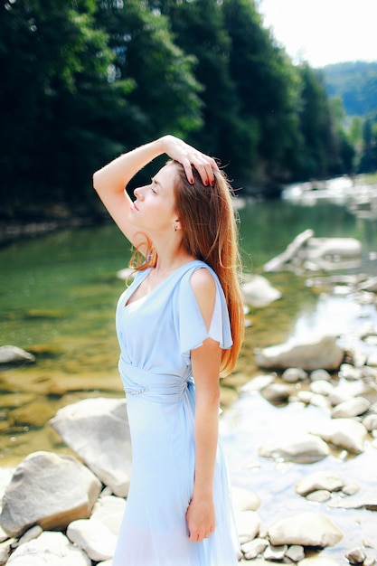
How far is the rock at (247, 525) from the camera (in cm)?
321.5
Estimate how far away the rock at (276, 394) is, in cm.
520.7
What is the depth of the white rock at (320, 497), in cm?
353.3
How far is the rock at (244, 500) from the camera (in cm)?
350.6
